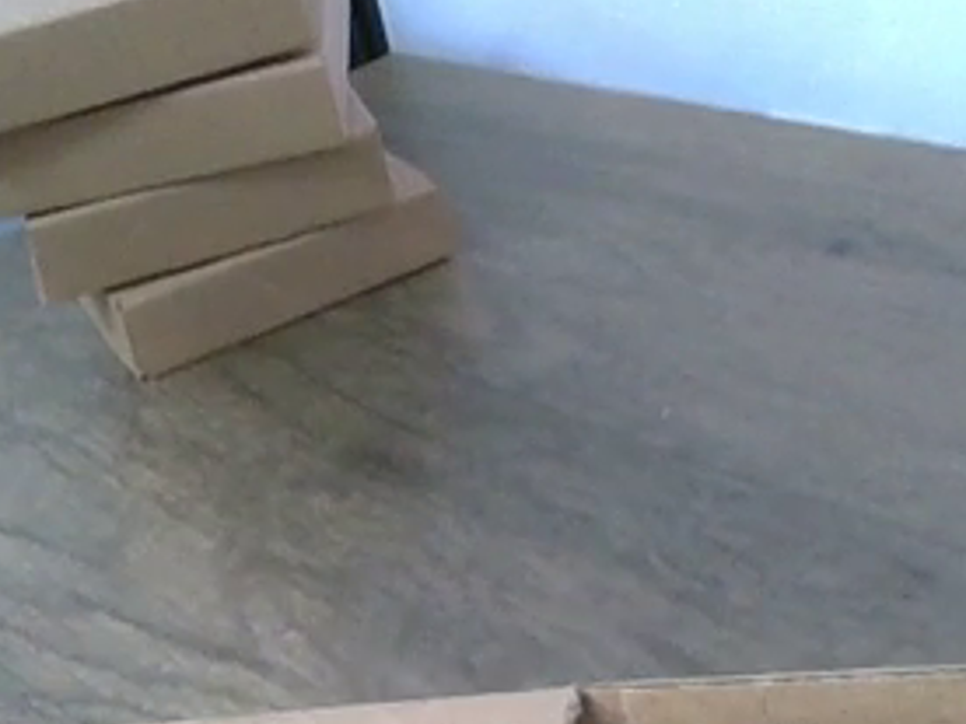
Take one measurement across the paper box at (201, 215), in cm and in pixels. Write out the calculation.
Physical span ≈ 13.4 cm
Edge pixels: (37, 277), (381, 148)
Span in pixels = √((381 − 37)² + (277 − 148)²) = 367 px
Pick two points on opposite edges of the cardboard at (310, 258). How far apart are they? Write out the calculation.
Physical span ≈ 13.9 cm
Edge pixels: (113, 349), (444, 197)
Span in pixels = √((444 − 113)² + (349 − 197)²) = 364 px
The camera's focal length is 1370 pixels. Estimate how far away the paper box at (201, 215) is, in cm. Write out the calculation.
Depth = focal length × physical span ÷ span in pixels = 1370 × 13.4 ÷ 367 = 50.0 cm
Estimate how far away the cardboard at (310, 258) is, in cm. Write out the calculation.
Depth = focal length × physical span ÷ span in pixels = 1370 × 13.9 ÷ 364 = 52.3 cm
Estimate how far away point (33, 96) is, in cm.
45.3
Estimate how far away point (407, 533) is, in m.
0.406
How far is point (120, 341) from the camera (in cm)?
51.5
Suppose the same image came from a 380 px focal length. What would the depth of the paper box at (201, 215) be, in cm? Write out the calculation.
Depth = focal length × physical span ÷ span in pixels = 380 × 13.4 ÷ 367 = 13.9 cm
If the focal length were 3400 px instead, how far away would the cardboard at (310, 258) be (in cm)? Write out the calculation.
Depth = focal length × physical span ÷ span in pixels = 3400 × 13.9 ÷ 364 = 129.8 cm
